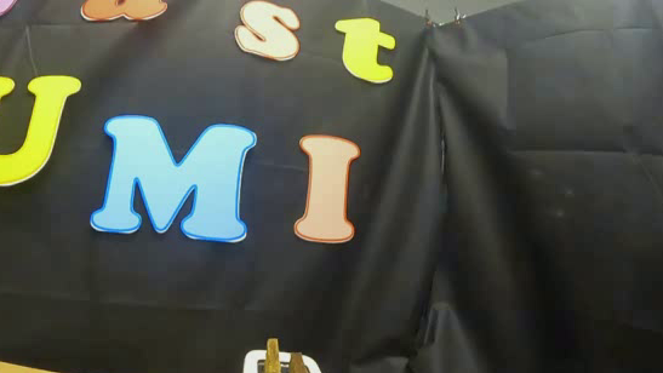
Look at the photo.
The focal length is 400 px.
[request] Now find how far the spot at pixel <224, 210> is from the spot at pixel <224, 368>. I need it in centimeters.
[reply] 43.5 centimeters
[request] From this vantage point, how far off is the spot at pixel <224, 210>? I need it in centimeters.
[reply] 87.0 centimeters
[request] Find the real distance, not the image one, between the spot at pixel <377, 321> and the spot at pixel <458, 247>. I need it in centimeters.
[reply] 33.0 centimeters
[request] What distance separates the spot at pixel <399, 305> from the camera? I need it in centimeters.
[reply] 101.8 centimeters
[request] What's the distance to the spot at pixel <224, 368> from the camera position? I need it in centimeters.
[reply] 79.3 centimeters
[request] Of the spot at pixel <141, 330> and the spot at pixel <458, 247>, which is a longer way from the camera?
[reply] The spot at pixel <458, 247>
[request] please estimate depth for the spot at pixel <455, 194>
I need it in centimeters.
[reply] 111.3 centimeters
